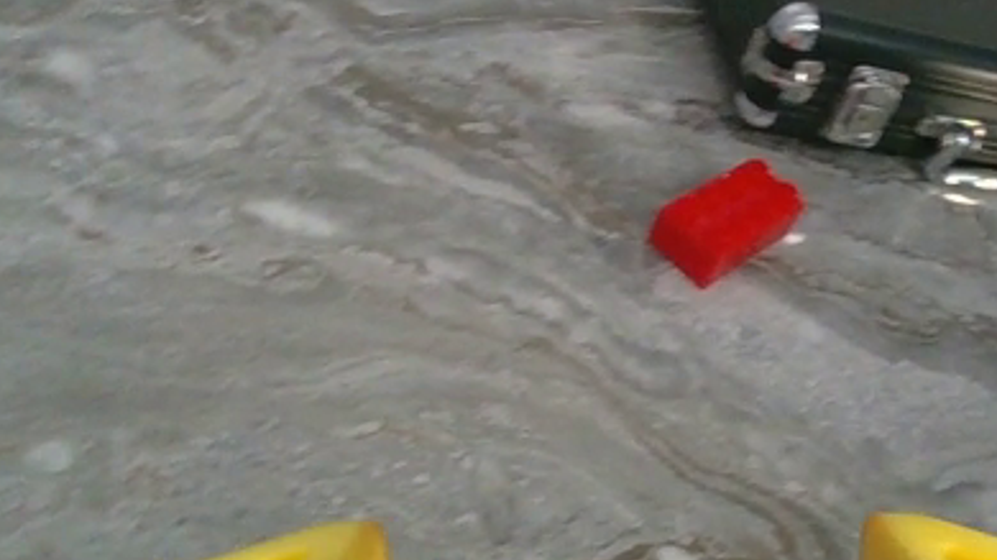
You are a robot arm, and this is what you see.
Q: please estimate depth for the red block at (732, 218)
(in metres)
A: It's roughly 0.399 metres from the lens.
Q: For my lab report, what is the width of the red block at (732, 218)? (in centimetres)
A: Just about 3.5 centimetres.
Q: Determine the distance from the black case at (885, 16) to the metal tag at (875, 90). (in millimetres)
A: About 37 millimetres.
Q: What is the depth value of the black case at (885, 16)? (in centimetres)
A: Maybe 46.0 centimetres.
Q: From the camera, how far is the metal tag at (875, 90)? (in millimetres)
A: It's 451 millimetres away.
